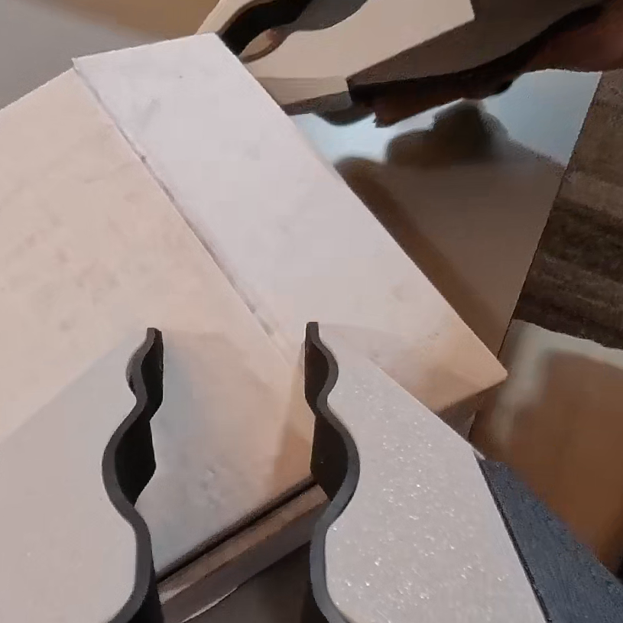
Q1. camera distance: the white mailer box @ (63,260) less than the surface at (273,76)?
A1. Yes.

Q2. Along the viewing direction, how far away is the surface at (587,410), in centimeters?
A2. Looks like 32.5 centimeters.

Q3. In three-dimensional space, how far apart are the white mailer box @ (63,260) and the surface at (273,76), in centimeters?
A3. Just about 10.1 centimeters.

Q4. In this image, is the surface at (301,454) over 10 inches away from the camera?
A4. No.

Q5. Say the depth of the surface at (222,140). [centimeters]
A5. Its depth is about 19.0 centimeters.

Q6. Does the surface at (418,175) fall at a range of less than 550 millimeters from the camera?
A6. Yes.

